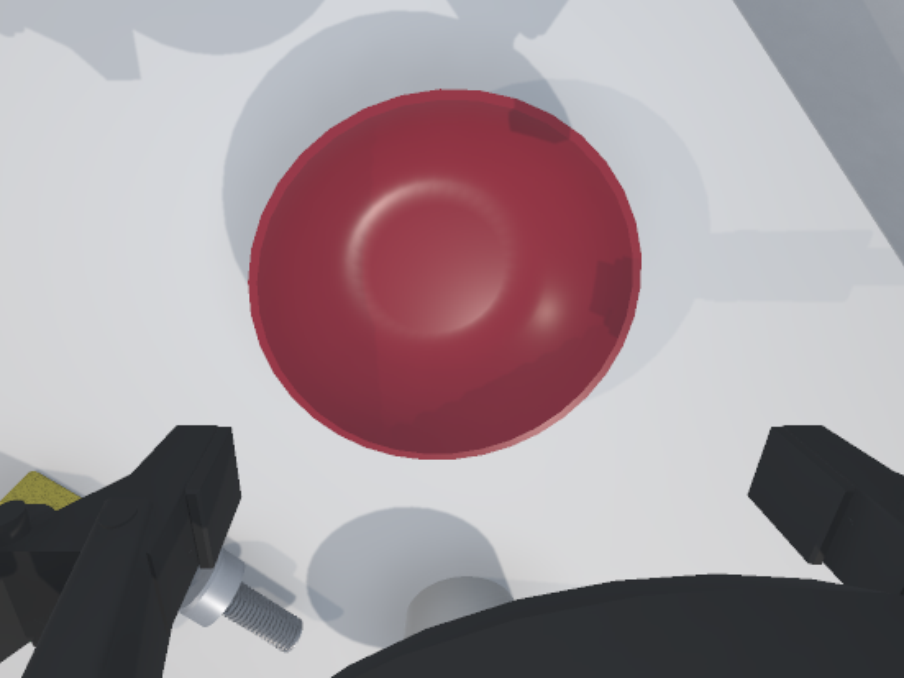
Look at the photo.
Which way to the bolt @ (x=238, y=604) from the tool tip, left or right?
Left.
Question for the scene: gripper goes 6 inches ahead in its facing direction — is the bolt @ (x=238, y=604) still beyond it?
No.
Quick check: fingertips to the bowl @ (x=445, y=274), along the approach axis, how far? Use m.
0.112 meters.
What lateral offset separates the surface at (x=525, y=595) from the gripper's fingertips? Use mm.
51 millimeters to the right.
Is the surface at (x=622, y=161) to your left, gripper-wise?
No.
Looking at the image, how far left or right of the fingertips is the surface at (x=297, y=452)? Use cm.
6.8 centimeters to the left.
